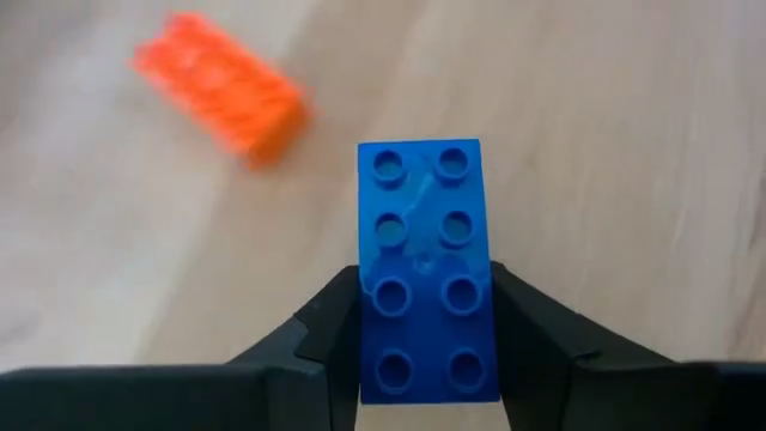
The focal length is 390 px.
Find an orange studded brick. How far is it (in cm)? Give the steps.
Pixel: (220, 83)
Edges: (160, 33), (293, 143)
Size in pixels = √((293 - 160)² + (143 - 33)²) = 173 px
Physical size ≈ 6.7 cm
Depth = focal length × physical size / size in pixels = 390 × 6.7 / 173 = 15.1 cm
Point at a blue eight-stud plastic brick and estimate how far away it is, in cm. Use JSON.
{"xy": [426, 269], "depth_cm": 8.9}
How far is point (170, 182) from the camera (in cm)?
15.9
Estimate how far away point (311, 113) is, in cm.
16.1
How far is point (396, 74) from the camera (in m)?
0.163
